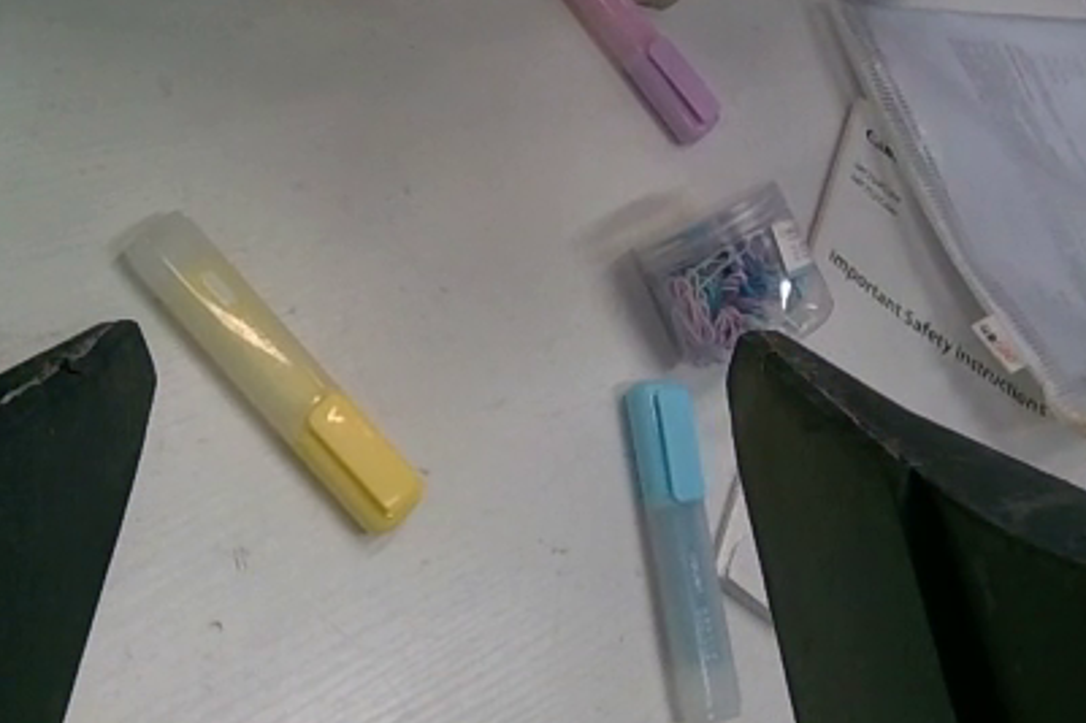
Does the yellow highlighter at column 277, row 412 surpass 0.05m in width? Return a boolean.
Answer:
False
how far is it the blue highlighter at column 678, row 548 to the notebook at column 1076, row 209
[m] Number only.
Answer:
0.339
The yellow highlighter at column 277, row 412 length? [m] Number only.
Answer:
0.120
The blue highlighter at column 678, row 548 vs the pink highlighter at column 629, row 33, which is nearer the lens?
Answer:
blue highlighter
